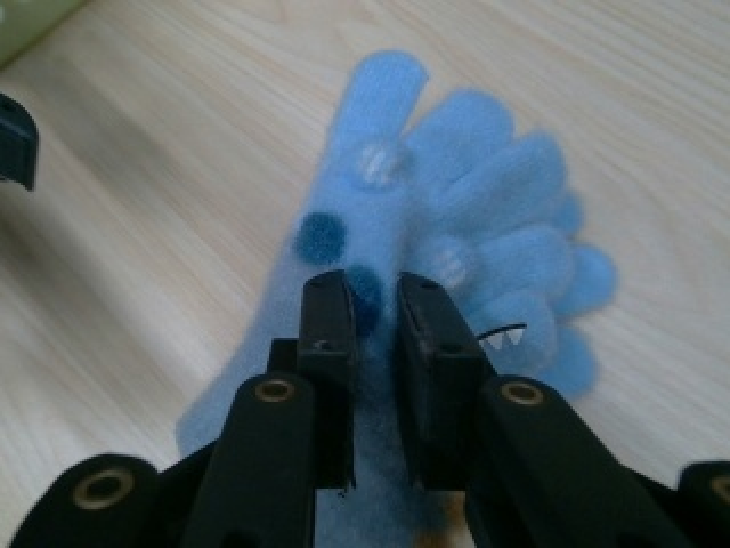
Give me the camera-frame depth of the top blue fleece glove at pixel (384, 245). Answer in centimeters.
9.0
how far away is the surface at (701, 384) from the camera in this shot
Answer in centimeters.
15.2
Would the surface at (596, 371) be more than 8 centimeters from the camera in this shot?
Yes
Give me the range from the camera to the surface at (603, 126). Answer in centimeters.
18.0
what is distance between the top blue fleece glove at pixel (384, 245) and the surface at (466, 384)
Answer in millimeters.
30
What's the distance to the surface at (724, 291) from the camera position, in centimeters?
16.0
